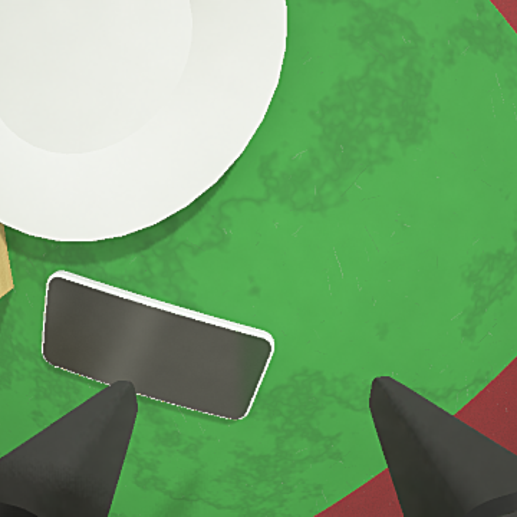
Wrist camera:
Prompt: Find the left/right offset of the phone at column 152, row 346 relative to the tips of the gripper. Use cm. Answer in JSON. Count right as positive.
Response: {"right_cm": -6.6}

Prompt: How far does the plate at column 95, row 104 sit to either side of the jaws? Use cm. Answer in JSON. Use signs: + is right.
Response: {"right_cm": -9.3}

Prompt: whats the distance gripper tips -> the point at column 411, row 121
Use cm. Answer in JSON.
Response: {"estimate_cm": 18.4}

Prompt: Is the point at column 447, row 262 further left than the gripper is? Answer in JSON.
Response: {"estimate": false}

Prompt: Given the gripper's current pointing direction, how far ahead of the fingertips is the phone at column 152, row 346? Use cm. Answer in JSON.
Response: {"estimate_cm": 11.0}

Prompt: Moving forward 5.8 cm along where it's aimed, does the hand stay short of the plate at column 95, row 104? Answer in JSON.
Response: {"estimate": true}

